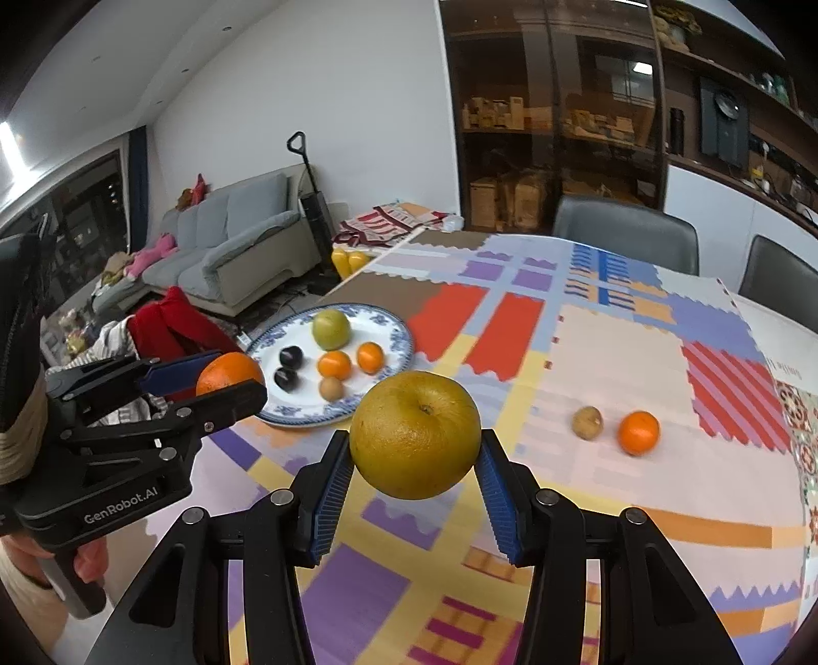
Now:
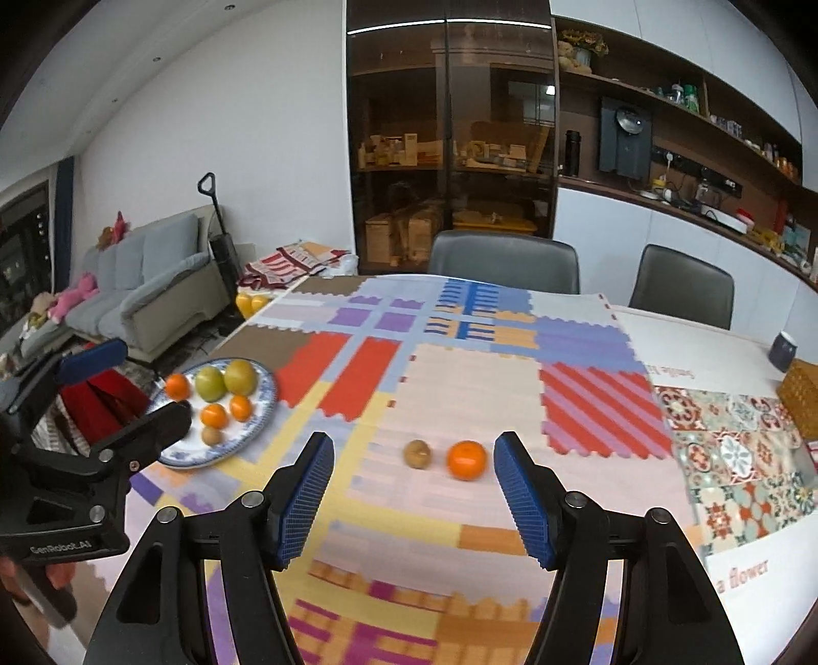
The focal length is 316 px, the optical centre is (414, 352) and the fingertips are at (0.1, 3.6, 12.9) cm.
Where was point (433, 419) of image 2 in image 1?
[593, 385]
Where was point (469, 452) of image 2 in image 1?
[645, 424]
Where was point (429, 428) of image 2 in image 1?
[591, 395]
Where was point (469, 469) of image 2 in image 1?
[643, 442]
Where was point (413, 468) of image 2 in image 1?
[581, 438]
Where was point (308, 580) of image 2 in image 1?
[462, 573]
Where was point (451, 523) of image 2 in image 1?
[622, 502]
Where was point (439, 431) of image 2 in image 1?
[602, 400]
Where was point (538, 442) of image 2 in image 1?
[692, 420]
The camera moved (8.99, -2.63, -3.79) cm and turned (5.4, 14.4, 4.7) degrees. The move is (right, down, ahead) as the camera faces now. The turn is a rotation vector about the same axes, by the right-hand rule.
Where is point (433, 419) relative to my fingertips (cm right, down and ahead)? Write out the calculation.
Match in image 1: (593, 385)
Lens distortion: too large to triangulate
Depth by eye ~ 36.1 cm
Right of the camera = (x - centre x) * depth / focal length = (433 - 414) * 36.1 / 316 = 2.2 cm
Down from the camera = (y - centre y) * depth / focal length = (419 - 352) * 36.1 / 316 = 7.7 cm
Offset = (right, down, depth) - fingertips = (2.2, 7.7, 36.1) - (0.1, 3.6, 12.9) = (2.1, 4.1, 23.2) cm
Is that point where the fingertips would close? no
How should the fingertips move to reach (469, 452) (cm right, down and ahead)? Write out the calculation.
Match in image 1: (645, 424)
Lens distortion: too large to triangulate
Depth by eye ~ 28.0 cm
Right of the camera ~ 5.2 cm
Down from the camera ~ 9.3 cm
Offset = (right, down, depth) - fingertips = (5.2, 9.3, 28.0) - (0.1, 3.6, 12.9) = (5.1, 5.7, 15.1) cm
Is that point where the fingertips would close? no
